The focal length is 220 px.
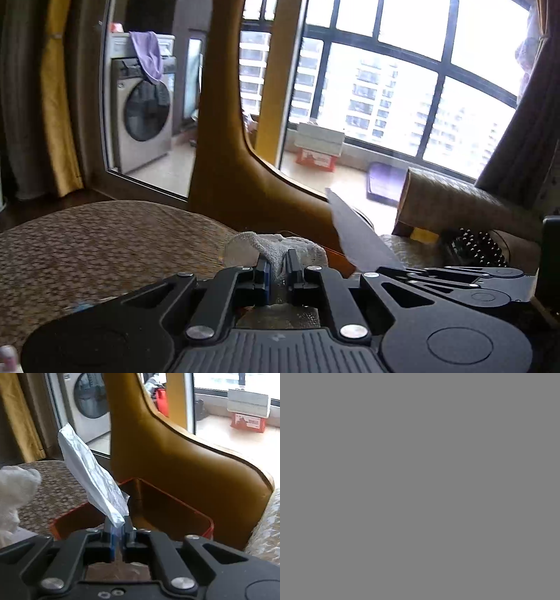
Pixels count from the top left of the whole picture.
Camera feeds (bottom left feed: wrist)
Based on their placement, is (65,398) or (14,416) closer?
(14,416)

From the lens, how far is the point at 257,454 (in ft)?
5.189

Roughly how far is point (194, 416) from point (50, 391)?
110.6cm

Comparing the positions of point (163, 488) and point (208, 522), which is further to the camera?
point (163, 488)

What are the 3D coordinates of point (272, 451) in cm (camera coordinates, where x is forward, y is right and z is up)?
(157.6, 110.4, 26.1)

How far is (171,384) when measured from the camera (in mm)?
836

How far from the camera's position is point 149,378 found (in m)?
2.474

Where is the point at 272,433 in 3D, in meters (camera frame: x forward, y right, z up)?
(1.810, 1.291, 0.480)

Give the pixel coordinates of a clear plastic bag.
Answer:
(91,477)

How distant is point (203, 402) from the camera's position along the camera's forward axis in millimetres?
2226

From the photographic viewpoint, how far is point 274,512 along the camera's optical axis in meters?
0.448

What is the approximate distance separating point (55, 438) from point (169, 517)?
155.2 centimetres

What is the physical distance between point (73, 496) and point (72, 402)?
1471 millimetres

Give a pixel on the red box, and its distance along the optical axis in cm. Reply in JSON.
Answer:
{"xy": [182, 512], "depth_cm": 34.2}

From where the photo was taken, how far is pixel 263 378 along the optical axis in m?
1.782

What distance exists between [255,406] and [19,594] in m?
2.173

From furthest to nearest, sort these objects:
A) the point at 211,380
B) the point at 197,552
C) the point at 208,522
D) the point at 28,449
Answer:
the point at 211,380
the point at 28,449
the point at 208,522
the point at 197,552

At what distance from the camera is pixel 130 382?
699mm

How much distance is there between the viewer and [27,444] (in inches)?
61.75
